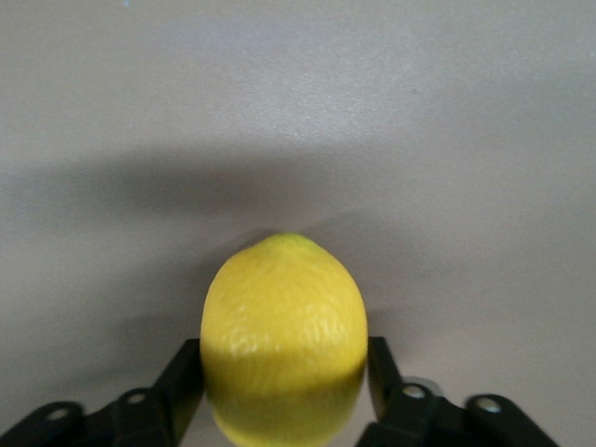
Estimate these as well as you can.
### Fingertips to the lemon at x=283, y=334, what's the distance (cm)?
~4.7 cm

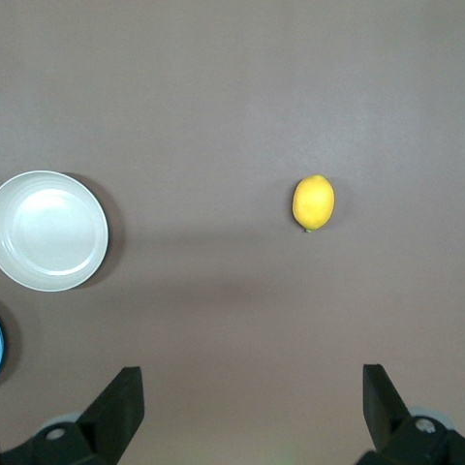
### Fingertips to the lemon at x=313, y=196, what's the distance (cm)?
~42.5 cm

